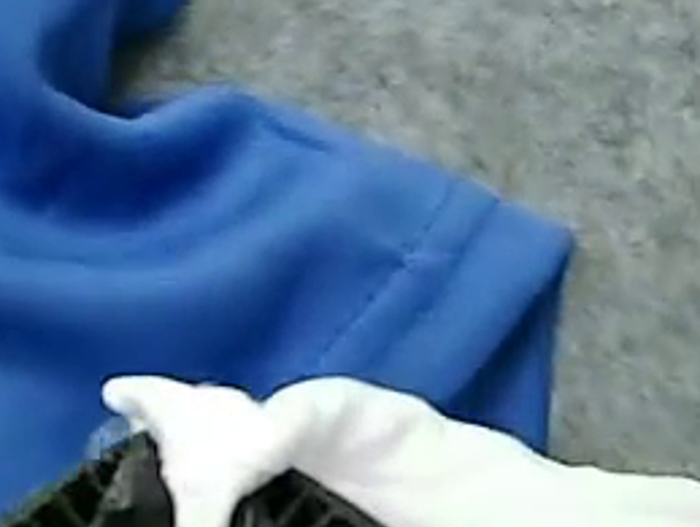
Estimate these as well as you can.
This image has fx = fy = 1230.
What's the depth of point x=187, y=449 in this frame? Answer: 12.9 cm.
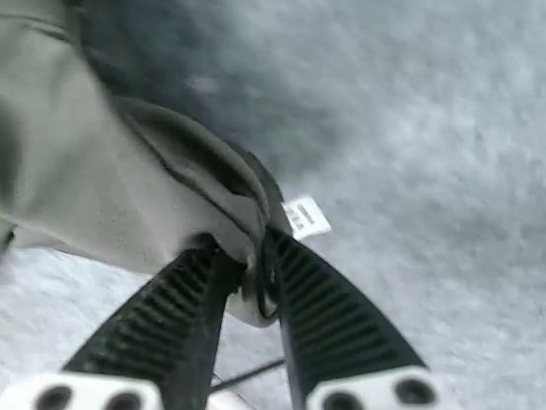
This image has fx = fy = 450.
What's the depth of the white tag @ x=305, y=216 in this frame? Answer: 19.9 cm.
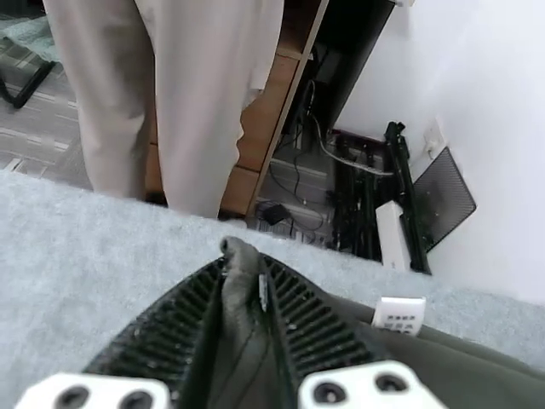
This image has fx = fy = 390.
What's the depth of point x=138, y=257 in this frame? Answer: 30.5 cm.
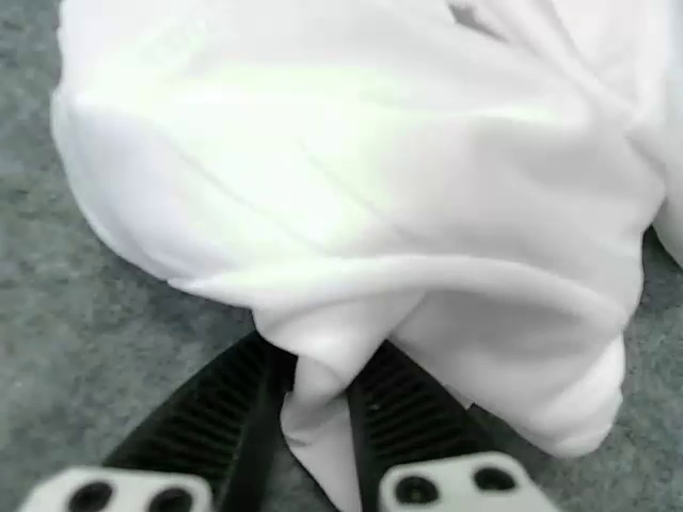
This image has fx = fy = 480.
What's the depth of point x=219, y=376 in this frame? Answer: 10.1 cm.
